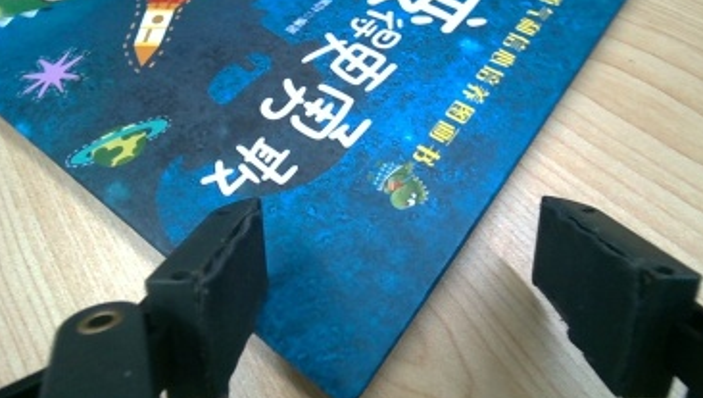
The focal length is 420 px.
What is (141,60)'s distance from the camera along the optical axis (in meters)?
0.147

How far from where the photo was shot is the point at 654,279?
0.059 m

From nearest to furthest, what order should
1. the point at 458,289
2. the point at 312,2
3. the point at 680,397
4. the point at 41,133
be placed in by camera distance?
1. the point at 680,397
2. the point at 458,289
3. the point at 41,133
4. the point at 312,2

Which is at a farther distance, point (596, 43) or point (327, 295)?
point (596, 43)

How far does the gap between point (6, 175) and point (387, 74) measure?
129mm

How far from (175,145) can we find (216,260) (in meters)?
0.065

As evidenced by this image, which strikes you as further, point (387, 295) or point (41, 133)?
point (41, 133)

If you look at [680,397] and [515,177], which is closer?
[680,397]

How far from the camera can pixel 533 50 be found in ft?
0.430

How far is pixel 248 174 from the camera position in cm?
11.3

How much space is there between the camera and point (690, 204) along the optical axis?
0.379 feet

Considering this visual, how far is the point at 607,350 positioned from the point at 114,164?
0.126 meters

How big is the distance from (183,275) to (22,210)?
4.14 inches

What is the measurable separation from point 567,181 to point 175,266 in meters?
0.109

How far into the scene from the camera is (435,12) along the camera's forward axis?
0.476 ft

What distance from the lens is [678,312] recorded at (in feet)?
0.198

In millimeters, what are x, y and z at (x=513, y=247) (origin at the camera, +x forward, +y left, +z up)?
(114, -45, -13)

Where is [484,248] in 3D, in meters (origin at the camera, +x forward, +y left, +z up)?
(0.113, -0.036, -0.014)

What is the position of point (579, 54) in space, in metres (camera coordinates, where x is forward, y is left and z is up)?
(0.132, -0.074, 0.047)

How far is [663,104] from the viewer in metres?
0.132

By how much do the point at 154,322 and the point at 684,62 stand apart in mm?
177

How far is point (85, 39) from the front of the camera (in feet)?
0.518

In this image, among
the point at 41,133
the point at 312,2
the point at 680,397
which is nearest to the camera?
the point at 680,397
